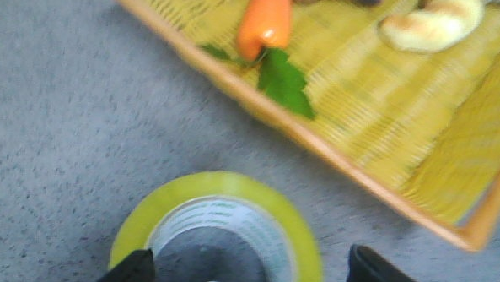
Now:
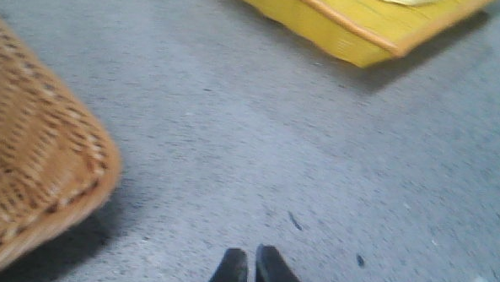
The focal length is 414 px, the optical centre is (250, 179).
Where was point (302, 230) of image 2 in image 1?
out of view
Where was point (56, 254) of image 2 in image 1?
out of view
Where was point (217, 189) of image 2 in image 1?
out of view
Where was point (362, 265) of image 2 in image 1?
out of view
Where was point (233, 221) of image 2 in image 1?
out of view
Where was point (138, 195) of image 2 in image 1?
out of view
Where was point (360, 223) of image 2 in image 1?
out of view
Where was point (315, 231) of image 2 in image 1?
out of view
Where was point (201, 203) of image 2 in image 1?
out of view
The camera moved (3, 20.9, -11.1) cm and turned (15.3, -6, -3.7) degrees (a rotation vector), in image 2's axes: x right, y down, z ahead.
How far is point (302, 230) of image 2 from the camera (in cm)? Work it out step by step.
Same point in image 1: out of view, so can't triangulate
Depth by eye ≈ 27.5 cm
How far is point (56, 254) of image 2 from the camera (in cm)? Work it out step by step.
Same point in image 1: out of view, so can't triangulate
Depth by eye ≈ 23.6 cm
